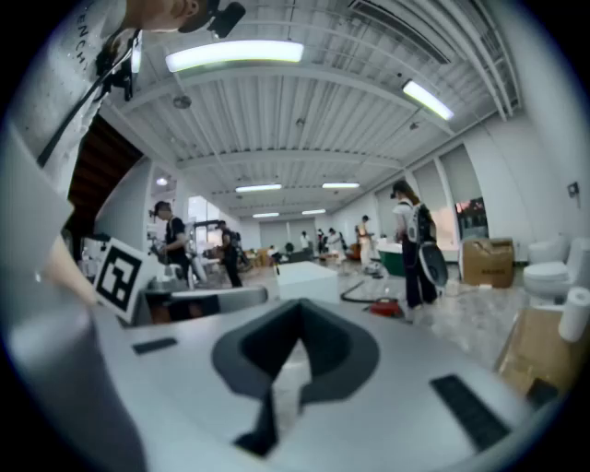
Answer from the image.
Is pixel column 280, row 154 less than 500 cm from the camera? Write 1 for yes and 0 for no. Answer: 1
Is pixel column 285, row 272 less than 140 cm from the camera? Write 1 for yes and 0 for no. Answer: 0
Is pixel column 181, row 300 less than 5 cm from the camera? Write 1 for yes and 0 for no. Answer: 0
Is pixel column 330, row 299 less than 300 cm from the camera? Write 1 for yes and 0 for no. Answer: 1
